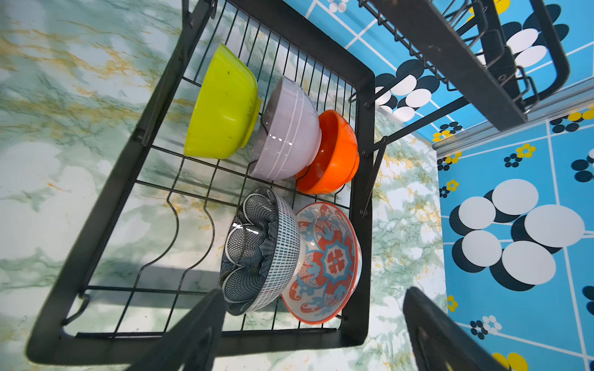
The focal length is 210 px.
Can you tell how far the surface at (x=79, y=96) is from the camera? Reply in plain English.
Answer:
Around 0.217 m.
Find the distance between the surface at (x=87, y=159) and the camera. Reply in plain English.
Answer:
Estimated at 0.210 m.
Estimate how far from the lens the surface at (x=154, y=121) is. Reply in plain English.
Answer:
0.205 m or so.
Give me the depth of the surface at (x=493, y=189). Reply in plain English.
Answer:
Close to 0.487 m.
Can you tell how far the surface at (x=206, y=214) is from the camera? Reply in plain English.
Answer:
Roughly 0.256 m from the viewpoint.
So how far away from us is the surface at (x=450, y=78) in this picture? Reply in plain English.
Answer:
About 0.141 m.
